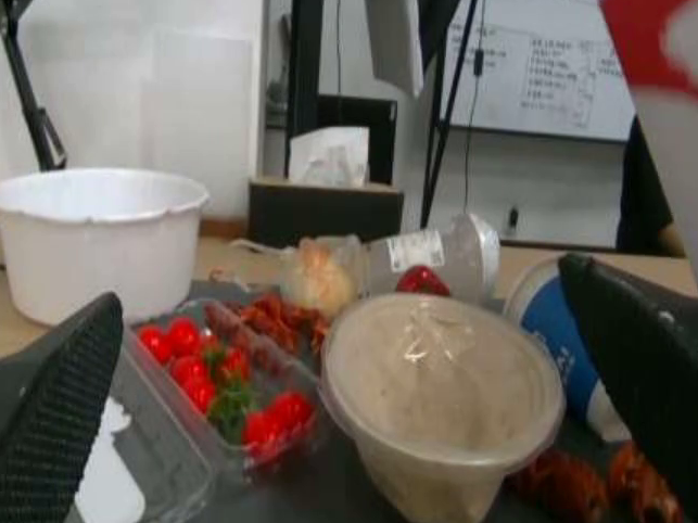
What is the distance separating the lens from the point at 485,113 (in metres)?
2.725

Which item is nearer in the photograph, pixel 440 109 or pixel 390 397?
pixel 390 397

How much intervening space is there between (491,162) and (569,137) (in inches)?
16.28

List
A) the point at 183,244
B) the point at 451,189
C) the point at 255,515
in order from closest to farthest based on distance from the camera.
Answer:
1. the point at 255,515
2. the point at 183,244
3. the point at 451,189

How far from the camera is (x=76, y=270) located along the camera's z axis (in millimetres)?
456

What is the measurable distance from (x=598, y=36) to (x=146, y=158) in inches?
102.45

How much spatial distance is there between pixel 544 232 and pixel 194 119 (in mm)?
2784

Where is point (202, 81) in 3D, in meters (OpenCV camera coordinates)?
(-0.216, -0.199, 0.760)

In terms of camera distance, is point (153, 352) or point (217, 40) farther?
point (217, 40)

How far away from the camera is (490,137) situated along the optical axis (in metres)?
3.044

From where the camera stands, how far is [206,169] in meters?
0.791

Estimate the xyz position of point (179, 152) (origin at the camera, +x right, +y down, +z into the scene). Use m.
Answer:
(-0.252, -0.122, 0.768)

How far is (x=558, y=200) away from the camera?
125.81 inches

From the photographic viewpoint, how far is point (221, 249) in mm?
757

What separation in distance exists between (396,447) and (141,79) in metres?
0.689

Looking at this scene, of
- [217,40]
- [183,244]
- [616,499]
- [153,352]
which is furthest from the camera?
[217,40]

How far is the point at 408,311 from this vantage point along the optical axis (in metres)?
0.432

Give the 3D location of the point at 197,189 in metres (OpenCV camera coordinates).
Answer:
(-0.177, -0.063, 0.603)

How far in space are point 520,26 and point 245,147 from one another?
7.384ft

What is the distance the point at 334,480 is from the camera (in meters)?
0.347

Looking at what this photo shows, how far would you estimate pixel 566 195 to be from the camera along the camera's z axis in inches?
125.80

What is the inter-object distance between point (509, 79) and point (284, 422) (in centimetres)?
261.9

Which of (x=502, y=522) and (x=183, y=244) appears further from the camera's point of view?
(x=183, y=244)
